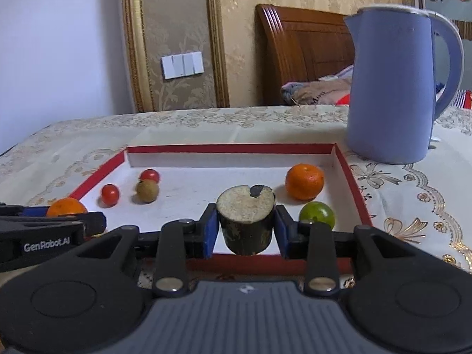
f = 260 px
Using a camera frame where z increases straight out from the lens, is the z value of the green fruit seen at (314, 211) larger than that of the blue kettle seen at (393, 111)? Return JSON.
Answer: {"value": "no"}
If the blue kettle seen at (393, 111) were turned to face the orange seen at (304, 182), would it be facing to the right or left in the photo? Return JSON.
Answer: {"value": "left"}
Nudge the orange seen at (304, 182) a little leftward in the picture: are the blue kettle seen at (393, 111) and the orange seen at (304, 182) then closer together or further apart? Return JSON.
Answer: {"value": "further apart"}
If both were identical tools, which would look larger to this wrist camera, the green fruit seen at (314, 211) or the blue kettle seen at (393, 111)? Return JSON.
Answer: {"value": "the green fruit"}
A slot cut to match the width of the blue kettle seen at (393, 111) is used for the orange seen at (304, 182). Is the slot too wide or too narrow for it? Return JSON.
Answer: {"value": "too wide"}
